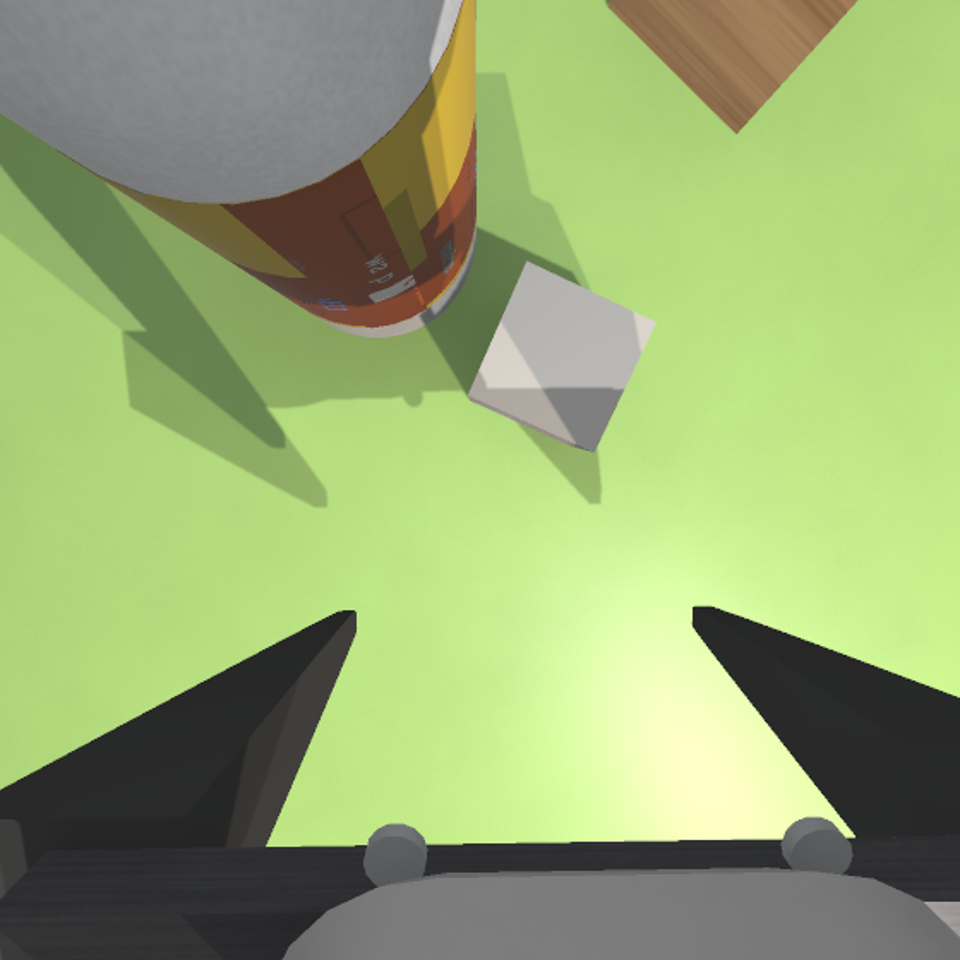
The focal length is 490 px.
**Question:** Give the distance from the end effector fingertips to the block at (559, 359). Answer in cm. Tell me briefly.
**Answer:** Estimated at 6 cm.

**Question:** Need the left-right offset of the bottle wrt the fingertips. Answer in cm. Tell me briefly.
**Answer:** 3 cm to the left.

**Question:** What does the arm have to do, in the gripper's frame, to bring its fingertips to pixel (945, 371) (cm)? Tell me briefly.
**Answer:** It's 12 cm to the right, 6 cm up and 4 cm forward.

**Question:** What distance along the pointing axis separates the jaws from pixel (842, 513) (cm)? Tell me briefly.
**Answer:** Roughly 4 cm.

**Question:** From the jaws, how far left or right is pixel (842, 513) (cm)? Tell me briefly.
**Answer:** 10 cm to the right, more or less.

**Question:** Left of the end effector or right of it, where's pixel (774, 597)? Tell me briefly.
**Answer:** Should be right.

